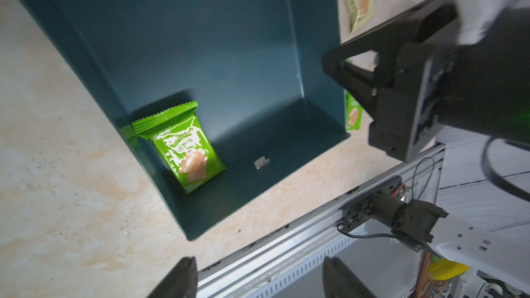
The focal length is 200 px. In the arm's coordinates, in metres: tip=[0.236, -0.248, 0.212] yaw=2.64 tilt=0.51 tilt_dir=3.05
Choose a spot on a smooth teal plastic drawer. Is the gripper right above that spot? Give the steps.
Smooth teal plastic drawer: pixel (210, 41)
Going straight down, the gripper lands at: (196, 168)
Error right in the image ≈ 0.026 m
Error up in the image ≈ 0.119 m
Image right, in the arm's axes = (cos(yaw), sin(yaw)) = (cos(2.64), sin(2.64)) = (-0.877, 0.481)
Image up, in the arm's axes = (-sin(yaw), cos(yaw)) = (-0.481, -0.877)
Move = error right × image right + error up × image up = 0.026 × (-0.877, 0.481) + 0.119 × (-0.481, -0.877) = (-0.080, -0.092) m
New position = tip + move = (0.236, -0.248) + (-0.080, -0.092) = (0.156, -0.340) m
Distance to move = √((-0.080)² + (-0.092)²) = 0.122 m
Lined up (within 0.02 m)? 0.122 ≥ 0.02, so no
